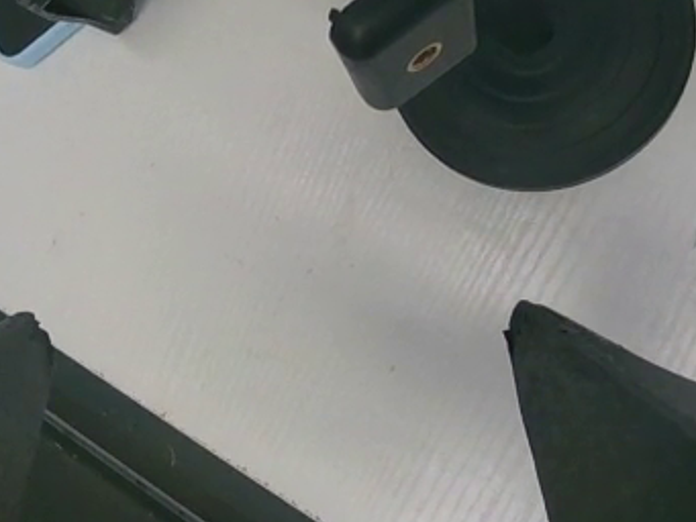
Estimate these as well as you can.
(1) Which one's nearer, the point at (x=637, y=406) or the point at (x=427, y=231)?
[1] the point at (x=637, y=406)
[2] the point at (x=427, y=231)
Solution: 1
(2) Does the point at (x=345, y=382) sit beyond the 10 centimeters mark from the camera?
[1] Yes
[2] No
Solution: 1
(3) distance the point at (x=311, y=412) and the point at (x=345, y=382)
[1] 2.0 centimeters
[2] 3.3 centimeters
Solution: 1
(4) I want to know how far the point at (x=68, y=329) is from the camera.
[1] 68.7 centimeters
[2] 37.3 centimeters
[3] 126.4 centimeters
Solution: 2
